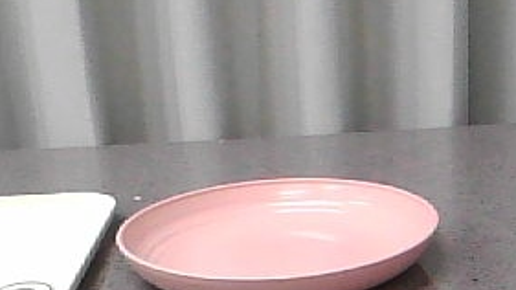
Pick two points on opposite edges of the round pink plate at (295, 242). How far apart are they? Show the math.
True span ≈ 18.2 cm
Edges: (118, 242), (426, 242)
Span in the image = 426 − 118 = 308 px
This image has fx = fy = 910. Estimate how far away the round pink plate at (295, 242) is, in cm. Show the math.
Distance = focal length × true span ÷ span in the image = 910 × 18.2 ÷ 308 = 53.8 cm
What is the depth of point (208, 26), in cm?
89.3
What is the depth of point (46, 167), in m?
0.841
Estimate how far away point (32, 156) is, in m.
0.887
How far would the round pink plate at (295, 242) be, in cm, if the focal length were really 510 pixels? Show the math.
Distance = focal length × true span ÷ span in the image = 510 × 18.2 ÷ 308 = 30.1 cm
